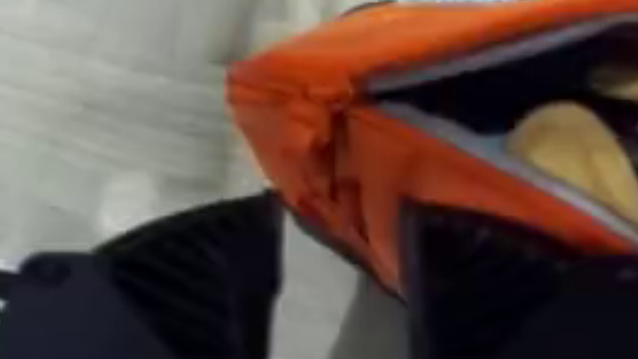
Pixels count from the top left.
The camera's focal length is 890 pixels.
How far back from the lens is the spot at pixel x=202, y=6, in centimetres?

32.7 centimetres.

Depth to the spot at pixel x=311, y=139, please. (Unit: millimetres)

214 millimetres.

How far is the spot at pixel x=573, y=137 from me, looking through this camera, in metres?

0.226 metres.

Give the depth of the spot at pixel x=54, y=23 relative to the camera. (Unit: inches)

13.9 inches.

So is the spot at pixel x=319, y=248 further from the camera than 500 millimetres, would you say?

No.

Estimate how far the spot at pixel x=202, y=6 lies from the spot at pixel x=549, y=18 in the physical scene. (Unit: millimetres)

168 millimetres.

